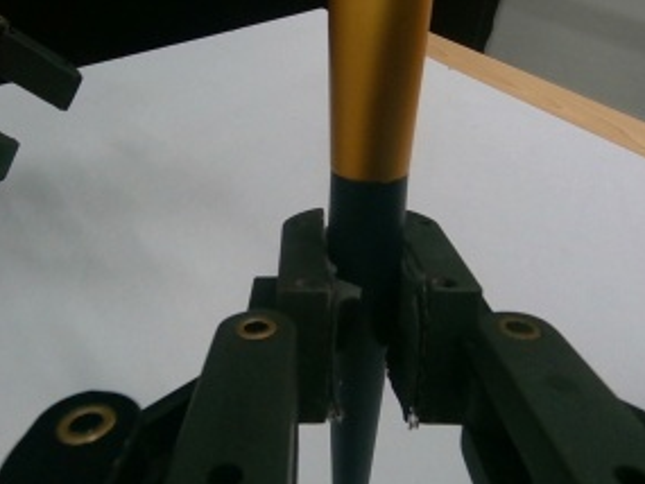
How far is point (521, 64) from where the picture was taken?
Answer:
Depth: 174 centimeters.
What's the z-distance of point (324, 59) from the camera?
Answer:
Depth: 47 centimeters.
Point (322, 204) and point (537, 44): which of them is farther from the lens?
Answer:
I'd go with point (537, 44).
What is the distance between the camera and point (213, 256)?
Answer:
Depth: 28 centimeters.
Estimate the true distance between point (227, 159) and point (322, 204).
Answer:
About 8 centimeters apart.
